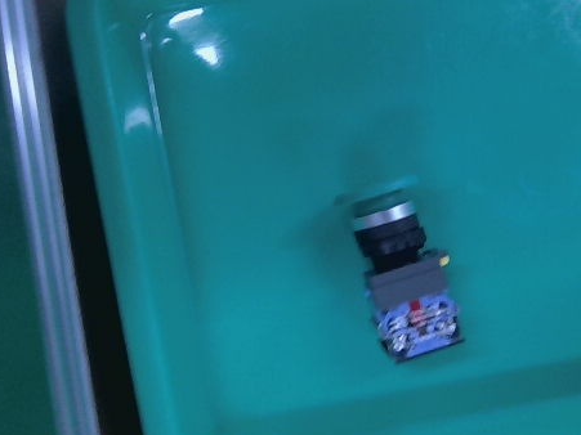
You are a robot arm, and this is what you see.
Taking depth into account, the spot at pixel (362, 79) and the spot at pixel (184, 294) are 13 centimetres apart.
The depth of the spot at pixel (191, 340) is 28 centimetres.
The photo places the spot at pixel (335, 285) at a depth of 28 centimetres.
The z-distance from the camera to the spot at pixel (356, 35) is 28 centimetres.
